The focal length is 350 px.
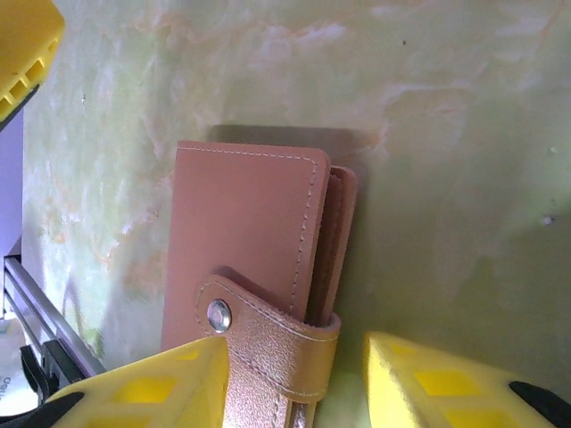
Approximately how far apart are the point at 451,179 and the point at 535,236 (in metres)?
0.02

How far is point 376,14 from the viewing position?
0.09 m

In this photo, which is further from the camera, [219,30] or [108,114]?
[108,114]

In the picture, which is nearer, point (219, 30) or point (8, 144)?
point (219, 30)

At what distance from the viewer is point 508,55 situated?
0.07 metres

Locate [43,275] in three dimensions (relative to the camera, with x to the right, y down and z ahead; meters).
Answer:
(-0.237, 0.059, 0.332)

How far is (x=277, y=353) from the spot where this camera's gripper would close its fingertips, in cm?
0.5

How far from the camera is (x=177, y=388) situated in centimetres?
6.6

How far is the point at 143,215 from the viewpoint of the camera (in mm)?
188

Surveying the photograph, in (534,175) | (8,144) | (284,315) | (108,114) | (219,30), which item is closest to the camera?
(534,175)

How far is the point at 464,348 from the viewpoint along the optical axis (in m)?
0.08

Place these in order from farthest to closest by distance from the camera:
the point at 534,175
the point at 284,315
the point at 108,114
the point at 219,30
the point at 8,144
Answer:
1. the point at 8,144
2. the point at 108,114
3. the point at 219,30
4. the point at 284,315
5. the point at 534,175

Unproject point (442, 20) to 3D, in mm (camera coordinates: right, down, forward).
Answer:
(37, -47, 83)

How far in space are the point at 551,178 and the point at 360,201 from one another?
0.04 m

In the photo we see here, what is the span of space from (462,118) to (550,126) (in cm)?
1.7

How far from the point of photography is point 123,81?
0.663ft

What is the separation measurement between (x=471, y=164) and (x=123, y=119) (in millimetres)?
192

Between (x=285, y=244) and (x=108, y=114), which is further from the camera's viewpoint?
(x=108, y=114)

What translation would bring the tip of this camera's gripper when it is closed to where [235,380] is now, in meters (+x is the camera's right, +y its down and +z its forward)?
(-0.018, 0.016, 0.016)

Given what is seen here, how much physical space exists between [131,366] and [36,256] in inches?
13.92

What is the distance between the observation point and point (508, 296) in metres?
0.07

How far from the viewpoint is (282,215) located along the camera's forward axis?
98 mm

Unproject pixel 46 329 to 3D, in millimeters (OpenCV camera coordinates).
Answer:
(-226, 108, 323)

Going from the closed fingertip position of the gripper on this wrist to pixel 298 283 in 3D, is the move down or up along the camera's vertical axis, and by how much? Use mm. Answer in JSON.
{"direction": "up", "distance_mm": 18}

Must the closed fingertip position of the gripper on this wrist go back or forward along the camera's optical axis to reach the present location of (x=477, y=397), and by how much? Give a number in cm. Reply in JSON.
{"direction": "back", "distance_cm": 3.2}

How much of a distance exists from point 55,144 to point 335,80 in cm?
28.6

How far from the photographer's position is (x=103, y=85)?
222 mm
